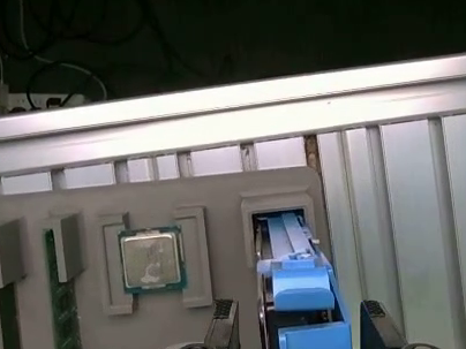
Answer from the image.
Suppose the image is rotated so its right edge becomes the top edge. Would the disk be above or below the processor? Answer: above
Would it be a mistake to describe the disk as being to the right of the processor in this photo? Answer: no
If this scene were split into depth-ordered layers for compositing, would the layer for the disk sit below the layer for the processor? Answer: no
